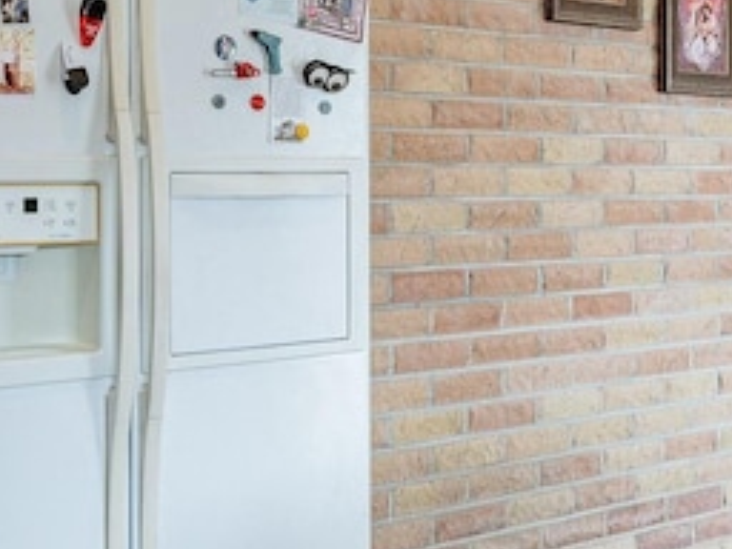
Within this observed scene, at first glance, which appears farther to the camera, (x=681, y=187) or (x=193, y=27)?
(x=681, y=187)

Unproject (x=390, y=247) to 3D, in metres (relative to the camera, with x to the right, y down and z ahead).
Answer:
(0.05, -0.06, 2.38)

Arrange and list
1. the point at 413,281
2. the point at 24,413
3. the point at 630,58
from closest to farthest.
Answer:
the point at 24,413, the point at 413,281, the point at 630,58

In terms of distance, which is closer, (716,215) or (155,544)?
(155,544)

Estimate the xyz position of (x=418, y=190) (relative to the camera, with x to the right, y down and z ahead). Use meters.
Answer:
(0.11, -0.19, 2.42)

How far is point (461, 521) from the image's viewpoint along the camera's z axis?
257 centimetres

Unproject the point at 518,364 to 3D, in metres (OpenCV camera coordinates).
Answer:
(0.35, 0.21, 2.65)

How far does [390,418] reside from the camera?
2.41m

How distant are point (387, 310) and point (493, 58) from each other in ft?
2.16

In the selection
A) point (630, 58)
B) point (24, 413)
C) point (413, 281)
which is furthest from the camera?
point (630, 58)

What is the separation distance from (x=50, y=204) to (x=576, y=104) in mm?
1520

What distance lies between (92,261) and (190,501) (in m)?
0.44

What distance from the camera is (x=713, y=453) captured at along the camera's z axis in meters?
3.17

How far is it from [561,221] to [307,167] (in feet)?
3.23

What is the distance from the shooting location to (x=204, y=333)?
1.83 m

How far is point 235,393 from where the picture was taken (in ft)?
6.15

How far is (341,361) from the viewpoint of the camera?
2.02 metres

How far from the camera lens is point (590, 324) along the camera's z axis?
282 centimetres

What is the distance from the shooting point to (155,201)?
173 cm

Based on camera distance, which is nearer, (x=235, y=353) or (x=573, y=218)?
(x=235, y=353)

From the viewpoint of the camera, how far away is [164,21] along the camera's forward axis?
1.74 metres

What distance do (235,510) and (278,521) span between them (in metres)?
0.10

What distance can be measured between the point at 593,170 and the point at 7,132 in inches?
64.3
